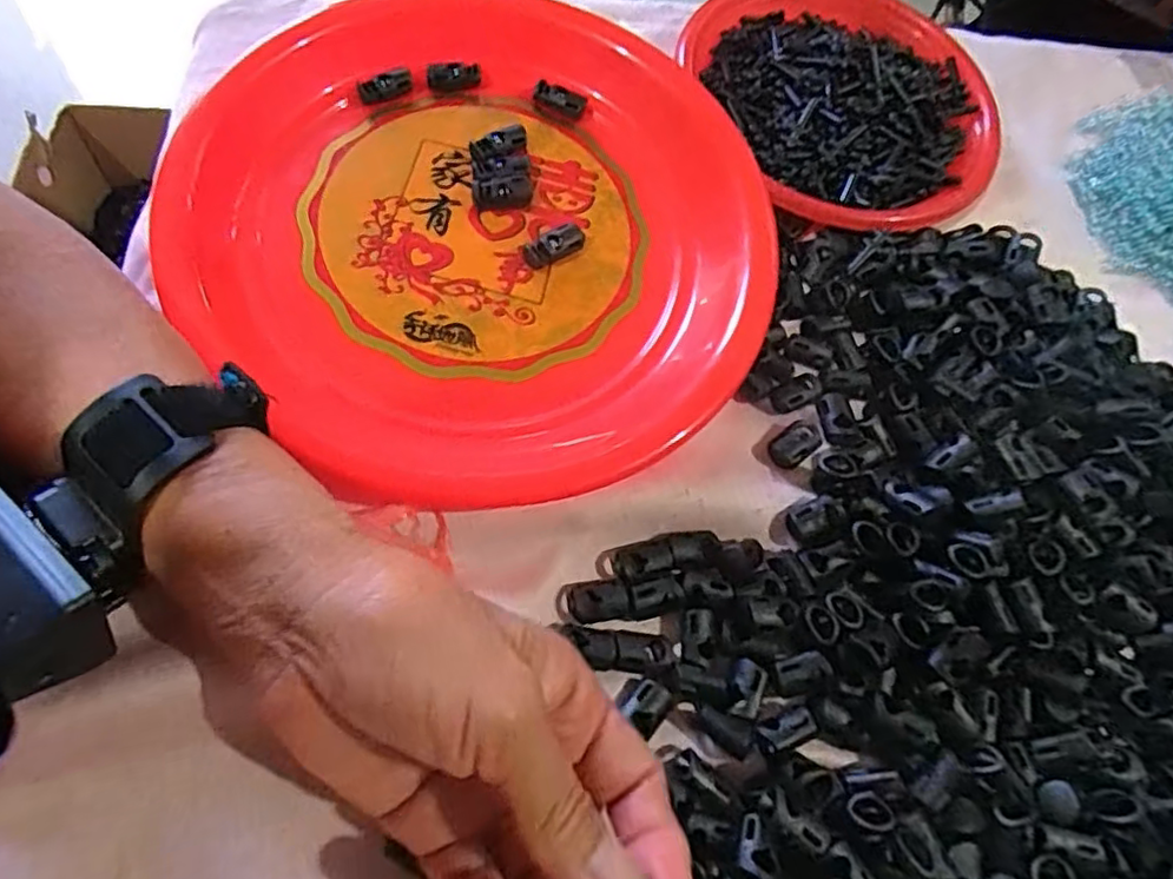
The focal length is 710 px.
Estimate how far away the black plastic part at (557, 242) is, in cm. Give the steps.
Edges: (523, 259), (585, 233)
Real size ≈ 3.0 cm
Apparent size = √((585 - 523)² + (259 - 233)²) = 67 px
Distance = focal length × real size / apparent size = 710 × 3.0 / 67 = 31.8 cm
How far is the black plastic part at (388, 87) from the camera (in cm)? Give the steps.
Edges: (357, 94), (413, 80)
Real size ≈ 2.8 cm
Apparent size = √((413 - 357)² + (94 - 80)²) = 58 px
Distance = focal length × real size / apparent size = 710 × 2.8 / 58 = 34.3 cm
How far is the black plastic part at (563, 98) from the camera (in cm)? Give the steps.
Edges: (532, 92), (586, 110)
Real size ≈ 2.9 cm
Apparent size = √((586 - 532)² + (110 - 92)²) = 57 px
Distance = focal length × real size / apparent size = 710 × 2.9 / 57 = 36.1 cm
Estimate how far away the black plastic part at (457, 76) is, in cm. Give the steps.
Edges: (426, 81), (481, 74)
Real size ≈ 2.8 cm
Apparent size = √((481 - 426)² + (81 - 74)²) = 55 px
Distance = focal length × real size / apparent size = 710 × 2.8 / 55 = 36.1 cm
